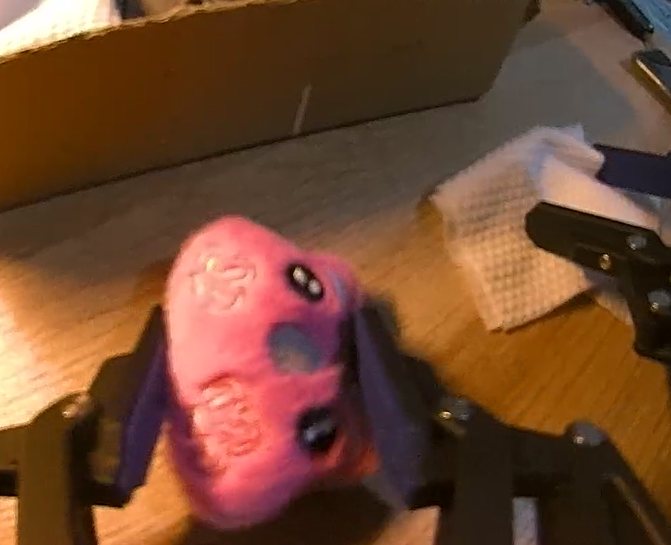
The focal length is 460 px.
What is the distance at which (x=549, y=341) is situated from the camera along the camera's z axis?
0.495 ft

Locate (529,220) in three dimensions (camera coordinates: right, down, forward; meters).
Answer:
(0.074, -0.017, 0.162)

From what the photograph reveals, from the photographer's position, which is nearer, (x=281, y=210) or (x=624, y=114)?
(x=281, y=210)

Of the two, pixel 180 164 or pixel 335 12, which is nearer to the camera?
pixel 335 12

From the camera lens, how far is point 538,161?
181 millimetres

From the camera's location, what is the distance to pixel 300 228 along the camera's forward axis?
15.4 cm

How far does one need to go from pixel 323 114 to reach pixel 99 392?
0.129m

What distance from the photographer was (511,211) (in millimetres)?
172

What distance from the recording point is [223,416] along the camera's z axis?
9.1 cm

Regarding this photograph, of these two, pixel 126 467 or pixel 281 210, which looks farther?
pixel 281 210

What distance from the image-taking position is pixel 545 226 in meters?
0.157

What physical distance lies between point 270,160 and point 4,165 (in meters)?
0.096

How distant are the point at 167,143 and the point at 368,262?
79mm

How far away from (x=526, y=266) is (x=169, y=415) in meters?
0.132

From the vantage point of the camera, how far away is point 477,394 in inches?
5.37

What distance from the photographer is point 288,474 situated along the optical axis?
0.090 meters

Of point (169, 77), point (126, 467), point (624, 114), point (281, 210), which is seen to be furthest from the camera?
point (624, 114)

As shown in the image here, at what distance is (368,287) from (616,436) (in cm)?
10.9

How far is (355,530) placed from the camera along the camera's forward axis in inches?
4.32

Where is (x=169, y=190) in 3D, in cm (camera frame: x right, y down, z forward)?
(-5.8, -2.8, 15.2)

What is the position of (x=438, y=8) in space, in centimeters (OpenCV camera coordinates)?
(3.8, -8.8, 13.5)

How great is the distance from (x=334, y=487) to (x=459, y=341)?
62 millimetres

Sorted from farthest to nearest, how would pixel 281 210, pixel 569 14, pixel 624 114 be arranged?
pixel 569 14, pixel 624 114, pixel 281 210
